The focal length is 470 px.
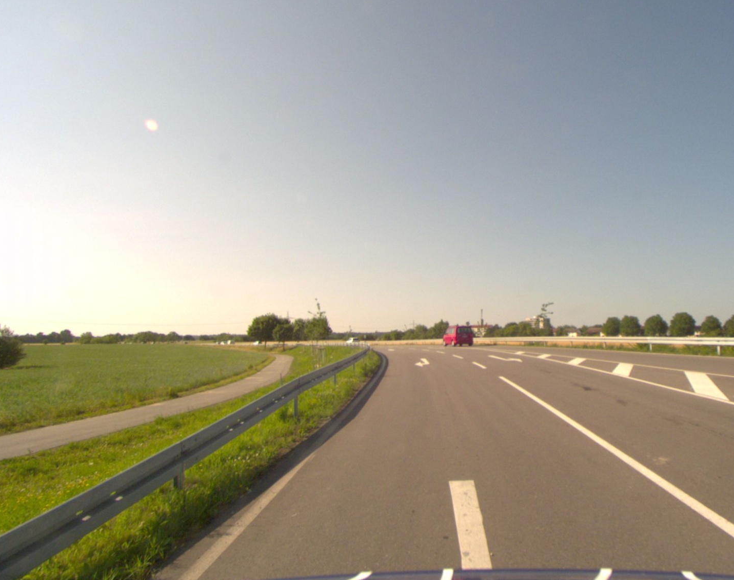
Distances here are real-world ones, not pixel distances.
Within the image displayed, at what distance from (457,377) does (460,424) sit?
7436 millimetres

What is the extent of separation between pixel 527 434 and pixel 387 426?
253 centimetres

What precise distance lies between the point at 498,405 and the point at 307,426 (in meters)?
3.91

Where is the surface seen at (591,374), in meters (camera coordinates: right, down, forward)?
(7.20, 2.62, 13.64)

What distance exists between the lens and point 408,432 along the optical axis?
24.7ft

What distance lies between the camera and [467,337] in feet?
137

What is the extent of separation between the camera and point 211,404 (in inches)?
835

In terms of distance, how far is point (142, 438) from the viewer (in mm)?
13105

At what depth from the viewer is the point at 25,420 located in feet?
54.2

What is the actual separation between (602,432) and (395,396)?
603cm

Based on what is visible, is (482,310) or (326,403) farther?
(482,310)

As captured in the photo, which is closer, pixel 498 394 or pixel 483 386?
pixel 498 394

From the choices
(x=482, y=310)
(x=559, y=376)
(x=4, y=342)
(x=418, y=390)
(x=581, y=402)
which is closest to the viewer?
(x=581, y=402)

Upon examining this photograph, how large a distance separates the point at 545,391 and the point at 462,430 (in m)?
4.60

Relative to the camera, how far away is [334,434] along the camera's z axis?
308 inches

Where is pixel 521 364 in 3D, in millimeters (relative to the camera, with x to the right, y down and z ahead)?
(6485, 3006, 18233)

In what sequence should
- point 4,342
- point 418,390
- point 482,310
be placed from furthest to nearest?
point 4,342 > point 482,310 > point 418,390

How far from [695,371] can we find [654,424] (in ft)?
27.5

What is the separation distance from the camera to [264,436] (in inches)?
304

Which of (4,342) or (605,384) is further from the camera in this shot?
(4,342)

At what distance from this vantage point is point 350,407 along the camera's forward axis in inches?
411

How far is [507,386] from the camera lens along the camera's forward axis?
1215 centimetres

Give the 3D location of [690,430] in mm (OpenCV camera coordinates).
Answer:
(4988, 2116, 6256)
